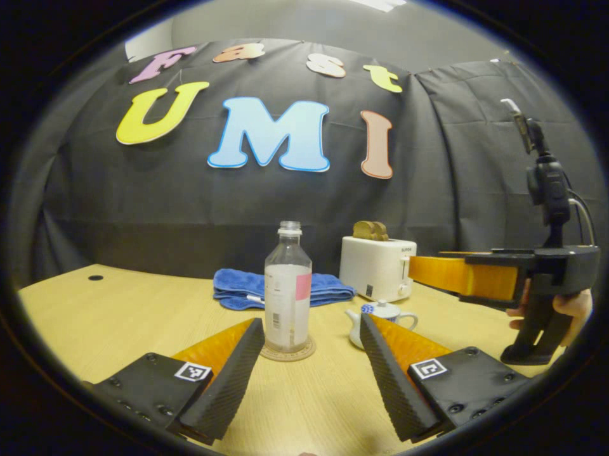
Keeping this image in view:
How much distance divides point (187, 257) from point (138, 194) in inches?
11.73

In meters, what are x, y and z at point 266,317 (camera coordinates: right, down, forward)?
(-0.051, 0.136, 0.244)

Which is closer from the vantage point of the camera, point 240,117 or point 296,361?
point 296,361

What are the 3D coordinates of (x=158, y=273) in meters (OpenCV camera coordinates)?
(-0.467, 0.162, 0.511)

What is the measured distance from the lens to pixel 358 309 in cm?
41.9

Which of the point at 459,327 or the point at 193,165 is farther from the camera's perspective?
the point at 193,165

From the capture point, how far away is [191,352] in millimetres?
79

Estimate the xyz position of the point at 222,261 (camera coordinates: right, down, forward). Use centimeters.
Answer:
(-23.8, 11.0, 54.6)

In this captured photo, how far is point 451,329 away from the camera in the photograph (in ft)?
0.887

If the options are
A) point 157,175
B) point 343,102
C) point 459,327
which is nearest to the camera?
point 459,327

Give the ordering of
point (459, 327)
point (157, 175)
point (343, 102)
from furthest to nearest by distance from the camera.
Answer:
point (343, 102), point (157, 175), point (459, 327)

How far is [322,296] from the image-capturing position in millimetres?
457

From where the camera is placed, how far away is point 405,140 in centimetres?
69.5

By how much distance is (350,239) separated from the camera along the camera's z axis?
55.8cm

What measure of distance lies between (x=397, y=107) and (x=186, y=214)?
38.74 inches

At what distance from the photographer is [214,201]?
1.757 ft

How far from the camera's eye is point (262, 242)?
1.848ft

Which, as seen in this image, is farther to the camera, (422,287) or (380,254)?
(422,287)

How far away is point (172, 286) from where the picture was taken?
1.463 ft

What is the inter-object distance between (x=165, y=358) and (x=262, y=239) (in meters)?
0.507

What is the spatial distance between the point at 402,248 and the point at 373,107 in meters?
0.680

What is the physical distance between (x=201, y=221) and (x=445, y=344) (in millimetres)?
660

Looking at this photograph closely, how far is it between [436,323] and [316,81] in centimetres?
101.0
